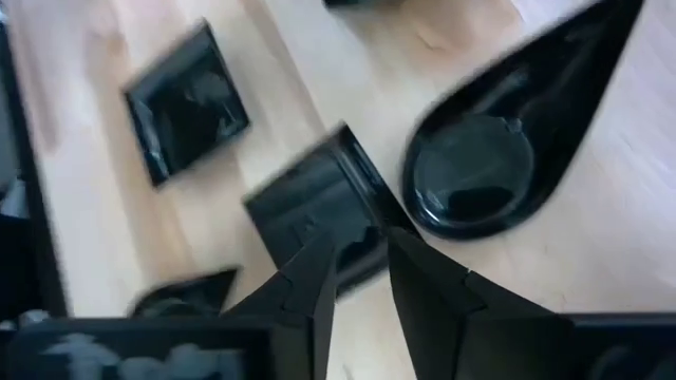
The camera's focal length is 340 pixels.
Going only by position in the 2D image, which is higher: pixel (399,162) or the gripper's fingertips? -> pixel (399,162)
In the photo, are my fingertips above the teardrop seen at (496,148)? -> no
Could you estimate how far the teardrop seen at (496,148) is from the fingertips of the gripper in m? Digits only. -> 0.056
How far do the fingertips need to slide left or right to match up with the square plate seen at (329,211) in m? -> left by 0.014
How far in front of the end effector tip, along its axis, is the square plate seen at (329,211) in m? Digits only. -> 0.037
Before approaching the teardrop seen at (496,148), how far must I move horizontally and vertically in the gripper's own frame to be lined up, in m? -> right by 0.045, then up by 0.027
